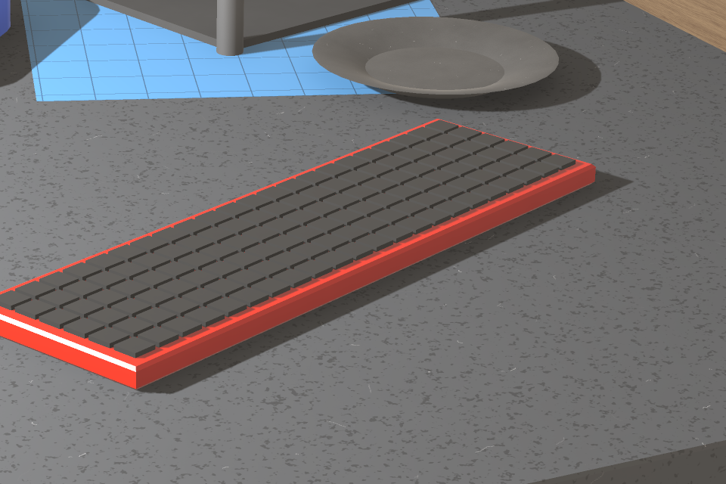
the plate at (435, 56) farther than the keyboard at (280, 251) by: 0.4 m
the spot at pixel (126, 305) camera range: 1.6 m
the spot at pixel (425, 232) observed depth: 1.7 m
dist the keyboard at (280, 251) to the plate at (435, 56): 0.4 m
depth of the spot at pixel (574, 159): 1.9 m
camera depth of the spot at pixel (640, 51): 2.1 m
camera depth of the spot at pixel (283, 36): 2.1 m
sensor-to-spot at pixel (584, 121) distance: 2.0 m
